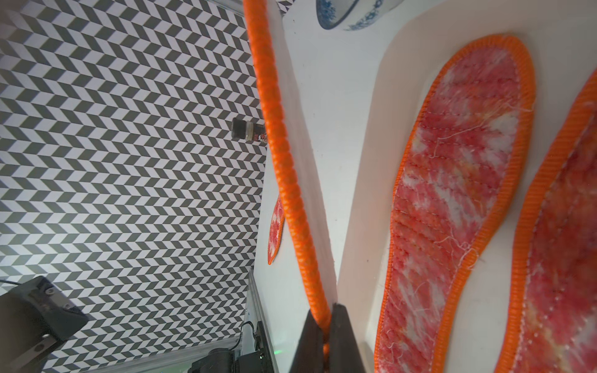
depth to the point at <116, 324> = 58 cm
the point at <372, 255> distance from viewpoint = 18 cm
the point at <115, 77> distance from viewpoint = 45 cm
depth diff the point at <134, 250> - the point at <413, 274> = 40 cm
